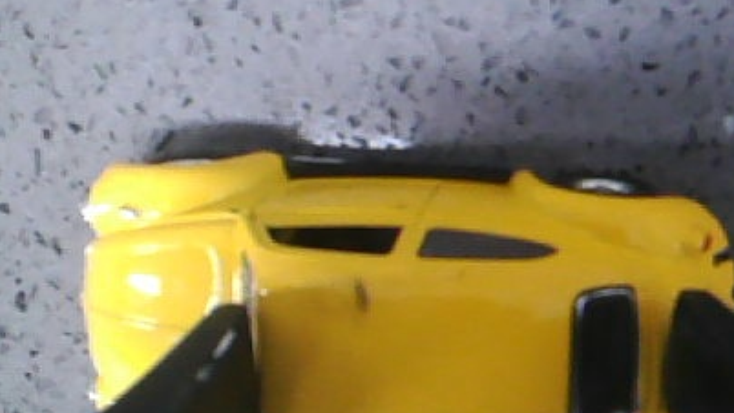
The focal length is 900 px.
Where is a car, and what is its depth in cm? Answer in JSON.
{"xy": [459, 326], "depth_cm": 11.1}
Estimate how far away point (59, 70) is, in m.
0.161
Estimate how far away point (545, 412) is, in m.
0.111
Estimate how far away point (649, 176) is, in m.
0.148
